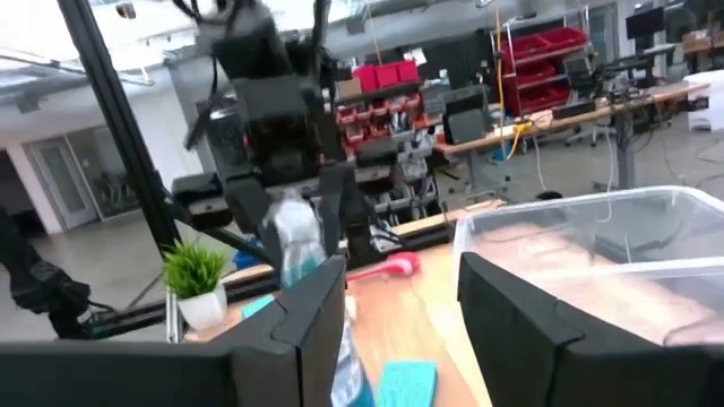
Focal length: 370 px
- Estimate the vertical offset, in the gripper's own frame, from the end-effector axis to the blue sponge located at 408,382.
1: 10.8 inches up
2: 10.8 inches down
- 2
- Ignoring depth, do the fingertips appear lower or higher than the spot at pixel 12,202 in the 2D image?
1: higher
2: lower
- 2
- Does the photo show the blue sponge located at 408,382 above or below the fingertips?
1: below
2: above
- 1
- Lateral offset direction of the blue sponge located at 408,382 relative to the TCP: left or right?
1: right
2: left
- 1
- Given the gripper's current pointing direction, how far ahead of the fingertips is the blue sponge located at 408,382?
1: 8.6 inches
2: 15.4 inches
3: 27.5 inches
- 1
